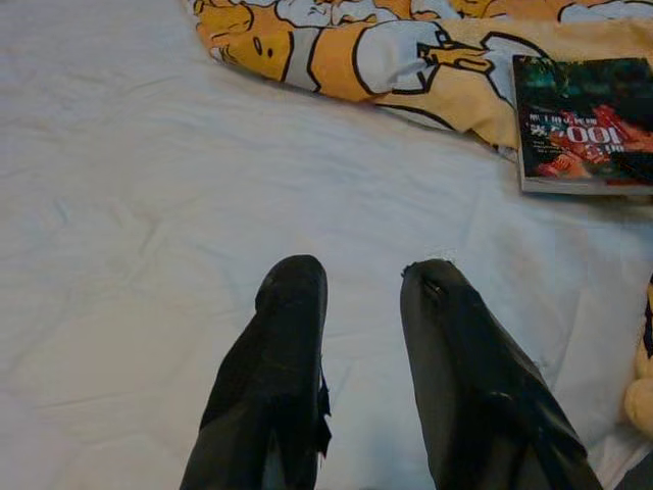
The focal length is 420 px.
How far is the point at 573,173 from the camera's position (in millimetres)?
370

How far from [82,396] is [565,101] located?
515 mm

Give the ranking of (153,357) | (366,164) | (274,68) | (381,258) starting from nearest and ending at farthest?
(153,357) < (381,258) < (366,164) < (274,68)

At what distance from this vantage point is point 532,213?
37.7cm

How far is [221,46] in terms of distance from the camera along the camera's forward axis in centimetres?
59.2

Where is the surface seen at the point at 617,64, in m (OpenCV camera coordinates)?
(0.320, -0.200, 0.453)

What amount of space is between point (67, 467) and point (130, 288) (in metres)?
0.137

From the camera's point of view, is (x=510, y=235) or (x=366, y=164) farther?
(x=366, y=164)

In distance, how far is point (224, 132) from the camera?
48.8 cm

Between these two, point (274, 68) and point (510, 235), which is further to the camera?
point (274, 68)

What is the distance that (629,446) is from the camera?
1.022ft

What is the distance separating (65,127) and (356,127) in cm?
37.0

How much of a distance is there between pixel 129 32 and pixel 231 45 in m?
0.257

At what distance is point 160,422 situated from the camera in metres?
0.285

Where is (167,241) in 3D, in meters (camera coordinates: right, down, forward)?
(-0.149, -0.004, 0.386)

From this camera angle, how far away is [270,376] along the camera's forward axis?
0.061 m

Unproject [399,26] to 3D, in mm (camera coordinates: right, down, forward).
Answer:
(84, -260, 488)

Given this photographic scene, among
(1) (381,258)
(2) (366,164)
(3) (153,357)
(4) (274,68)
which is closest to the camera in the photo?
(3) (153,357)

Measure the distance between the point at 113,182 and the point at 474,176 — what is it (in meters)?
0.379

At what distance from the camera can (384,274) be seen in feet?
1.143

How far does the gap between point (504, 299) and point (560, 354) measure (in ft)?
0.182

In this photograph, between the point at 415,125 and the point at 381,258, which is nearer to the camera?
the point at 381,258

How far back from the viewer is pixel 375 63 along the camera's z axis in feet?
1.536
